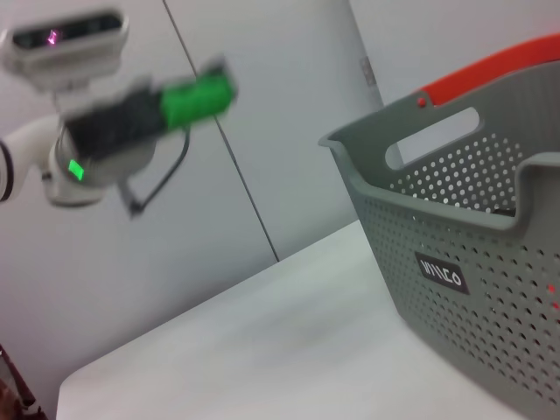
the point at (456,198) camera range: 57.1 centimetres
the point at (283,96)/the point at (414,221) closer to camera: the point at (414,221)
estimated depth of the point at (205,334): 70.0 centimetres
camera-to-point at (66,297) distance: 78.9 centimetres
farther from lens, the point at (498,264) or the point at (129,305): the point at (129,305)
